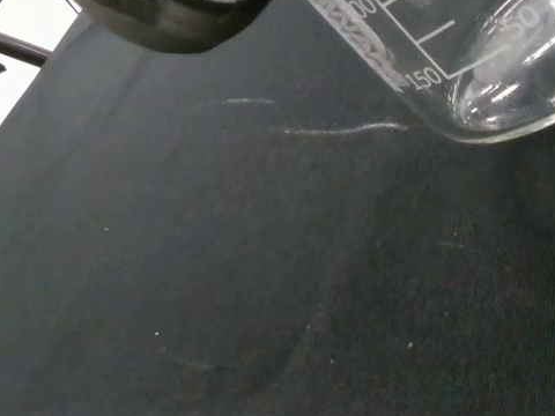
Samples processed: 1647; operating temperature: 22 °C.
**Question:** For this image, determine the depth of pixel (258, 295).
**Answer:** roughly 19.7 centimetres

**Question:** Quick one: depth of pixel (19, 133)?
**Answer:** roughly 56.2 centimetres

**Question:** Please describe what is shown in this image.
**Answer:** The image shows a dark cloth surface with a few pale specks and streaks, part of a clear container with white graduation markings at the upper right, and a dark rounded object at the top edge.

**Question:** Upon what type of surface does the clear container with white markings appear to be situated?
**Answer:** On a dark cloth

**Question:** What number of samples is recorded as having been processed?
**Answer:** The number of samples processed is 1647.

**Question:** I'd like to know how much farther the black cloth at (213, 304) is than pixel (512, 207) from where the camera is.
**Answer:** roughly 6.2 centimetres

